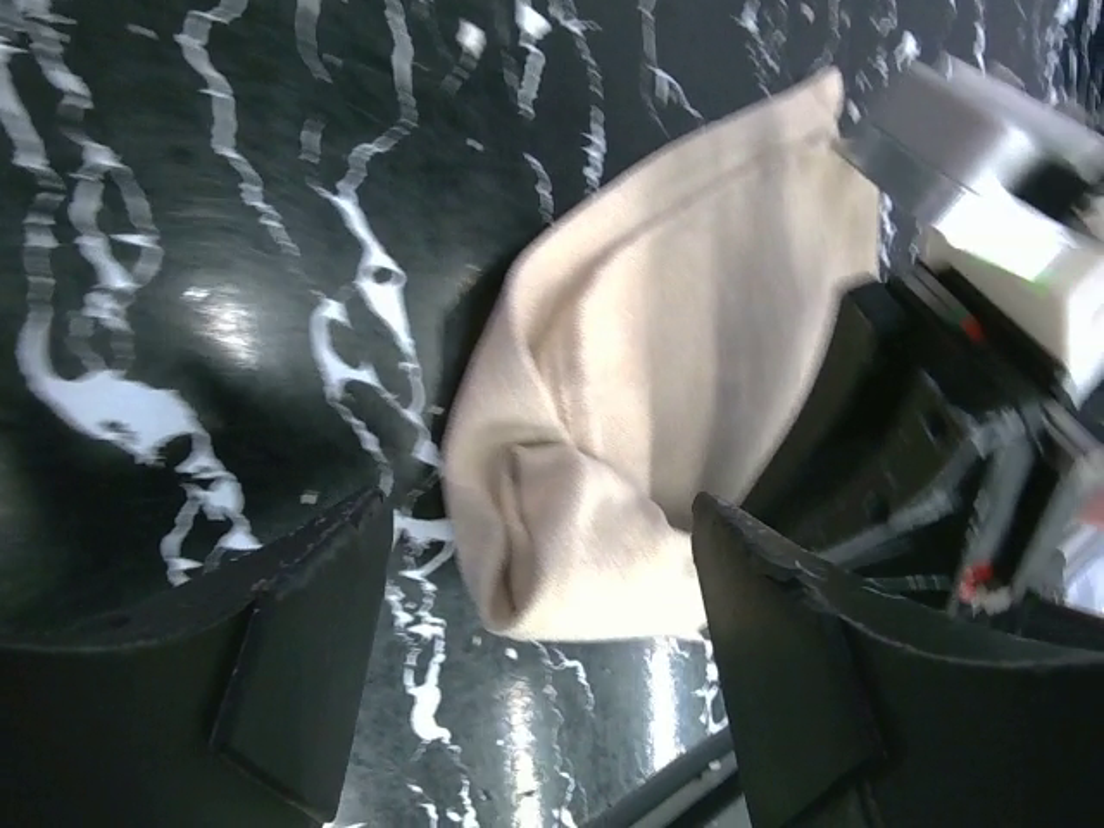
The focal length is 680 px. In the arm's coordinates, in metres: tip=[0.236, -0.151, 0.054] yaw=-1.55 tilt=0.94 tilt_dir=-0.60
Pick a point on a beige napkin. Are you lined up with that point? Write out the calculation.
Beige napkin: at (646, 363)
Spot straight below the gripper: (444, 471)
Gap right in the image ≈ 0.078 m
Gap up in the image ≈ 0.027 m
Image right, in the arm's axes = (cos(yaw), sin(yaw)) = (cos(-1.55), sin(-1.55)) = (0.021, -1.000)
Image up, in the arm's axes = (-sin(yaw), cos(yaw)) = (1.000, 0.021)
Move = gap right × image right + gap up × image up = 0.078 × (0.021, -1.000) + 0.027 × (1.000, 0.021) = (0.029, -0.077) m
New position = tip + move = (0.236, -0.151) + (0.029, -0.077) = (0.265, -0.228) m
Distance to move = √(0.029² + (-0.077)²) = 0.082 m
Lined up (within 0.02 m)? 0.082 ≥ 0.02, so no
